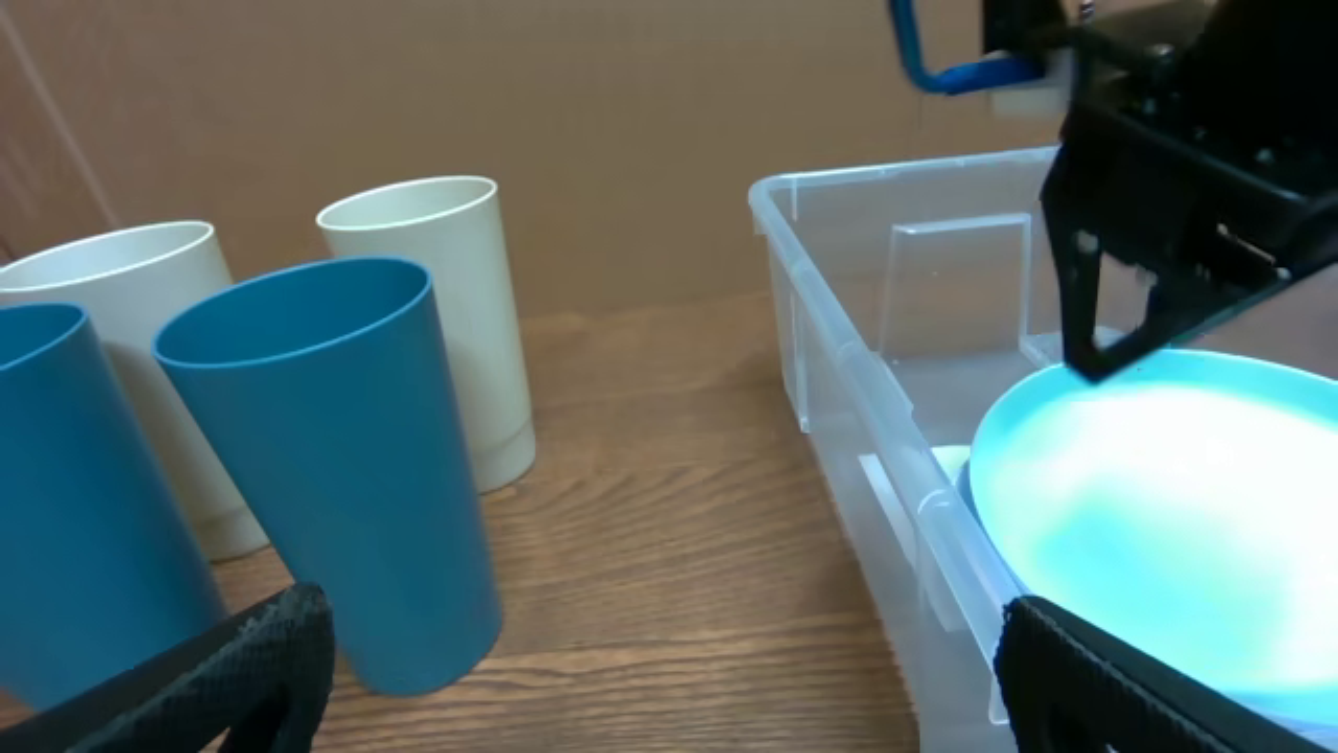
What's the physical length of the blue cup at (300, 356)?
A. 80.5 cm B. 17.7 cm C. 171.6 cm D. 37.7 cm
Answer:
B
